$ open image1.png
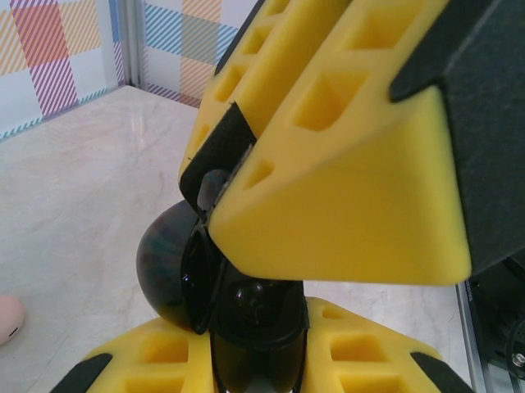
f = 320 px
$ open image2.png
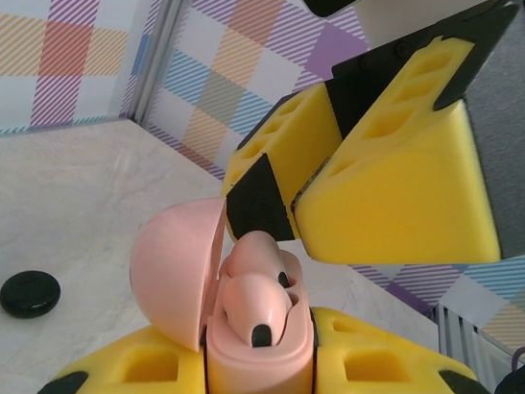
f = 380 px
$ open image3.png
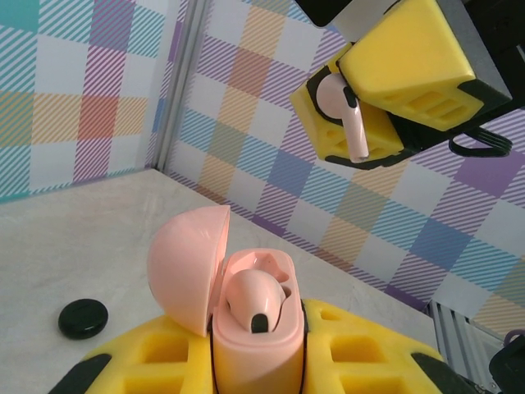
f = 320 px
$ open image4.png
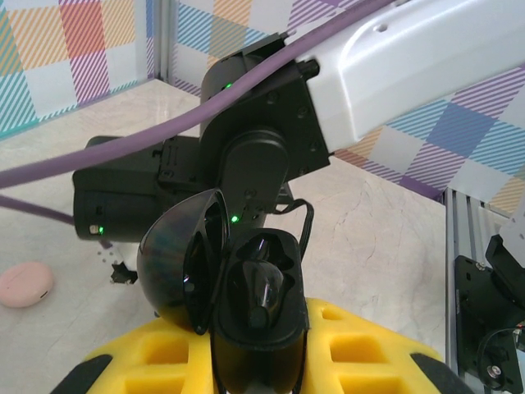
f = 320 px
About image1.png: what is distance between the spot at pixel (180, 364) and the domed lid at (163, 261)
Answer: 0.9 inches
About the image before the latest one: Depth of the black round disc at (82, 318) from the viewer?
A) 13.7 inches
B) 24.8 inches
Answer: A)
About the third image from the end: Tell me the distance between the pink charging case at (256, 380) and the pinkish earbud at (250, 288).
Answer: 0.6 inches
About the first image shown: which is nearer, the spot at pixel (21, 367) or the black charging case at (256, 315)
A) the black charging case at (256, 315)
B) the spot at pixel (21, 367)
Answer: A)
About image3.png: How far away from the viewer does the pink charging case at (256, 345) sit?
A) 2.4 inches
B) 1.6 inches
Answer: A)
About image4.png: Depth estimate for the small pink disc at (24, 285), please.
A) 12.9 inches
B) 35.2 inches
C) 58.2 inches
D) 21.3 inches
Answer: A)
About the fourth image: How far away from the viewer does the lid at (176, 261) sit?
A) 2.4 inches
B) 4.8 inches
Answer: A)
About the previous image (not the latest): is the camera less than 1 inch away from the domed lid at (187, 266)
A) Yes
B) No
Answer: B)
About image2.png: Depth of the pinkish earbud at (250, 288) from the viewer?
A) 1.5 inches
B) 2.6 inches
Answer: B)
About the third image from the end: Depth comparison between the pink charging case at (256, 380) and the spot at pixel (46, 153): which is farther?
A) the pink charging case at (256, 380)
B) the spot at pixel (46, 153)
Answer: B)
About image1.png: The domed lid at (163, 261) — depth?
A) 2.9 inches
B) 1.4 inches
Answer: A)
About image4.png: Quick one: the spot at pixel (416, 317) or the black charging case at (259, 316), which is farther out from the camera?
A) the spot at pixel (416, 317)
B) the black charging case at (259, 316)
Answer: A)
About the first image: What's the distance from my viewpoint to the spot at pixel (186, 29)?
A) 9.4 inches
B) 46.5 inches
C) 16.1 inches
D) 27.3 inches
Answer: D)
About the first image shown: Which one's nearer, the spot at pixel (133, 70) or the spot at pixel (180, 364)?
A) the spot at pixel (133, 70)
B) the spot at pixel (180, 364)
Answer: B)
